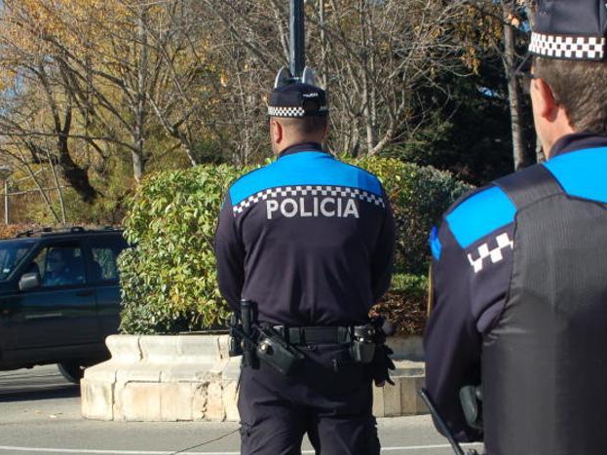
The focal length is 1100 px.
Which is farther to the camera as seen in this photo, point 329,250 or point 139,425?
point 139,425

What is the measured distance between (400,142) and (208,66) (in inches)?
193

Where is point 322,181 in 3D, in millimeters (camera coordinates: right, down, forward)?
(79, -186, 4457)

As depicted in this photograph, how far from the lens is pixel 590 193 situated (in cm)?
223

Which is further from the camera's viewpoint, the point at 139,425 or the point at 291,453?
the point at 139,425

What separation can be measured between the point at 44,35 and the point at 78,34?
79 cm

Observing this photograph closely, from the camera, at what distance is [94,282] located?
1313cm

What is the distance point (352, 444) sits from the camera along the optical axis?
13.8 feet

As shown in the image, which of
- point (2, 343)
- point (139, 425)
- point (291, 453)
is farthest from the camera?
point (2, 343)

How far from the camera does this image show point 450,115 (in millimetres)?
23574

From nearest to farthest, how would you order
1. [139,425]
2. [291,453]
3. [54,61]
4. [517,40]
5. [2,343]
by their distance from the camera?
[291,453] → [139,425] → [2,343] → [517,40] → [54,61]

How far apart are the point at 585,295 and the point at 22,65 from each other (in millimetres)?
22014

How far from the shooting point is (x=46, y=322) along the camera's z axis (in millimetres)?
12628

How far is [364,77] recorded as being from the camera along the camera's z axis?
14.9m

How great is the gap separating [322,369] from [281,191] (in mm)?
734

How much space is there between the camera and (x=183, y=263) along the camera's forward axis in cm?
1025

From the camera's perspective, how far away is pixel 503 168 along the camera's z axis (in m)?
26.5

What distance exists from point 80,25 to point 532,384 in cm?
2012

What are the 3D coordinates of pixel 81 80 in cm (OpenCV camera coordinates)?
(-490, -324, 2416)

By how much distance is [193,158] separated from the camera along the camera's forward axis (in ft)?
67.7

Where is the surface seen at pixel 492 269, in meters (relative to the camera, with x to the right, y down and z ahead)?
(0.38, 0.09, 2.23)

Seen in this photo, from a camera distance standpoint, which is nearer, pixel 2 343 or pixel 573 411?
pixel 573 411

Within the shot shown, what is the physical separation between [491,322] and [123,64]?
21.4 metres
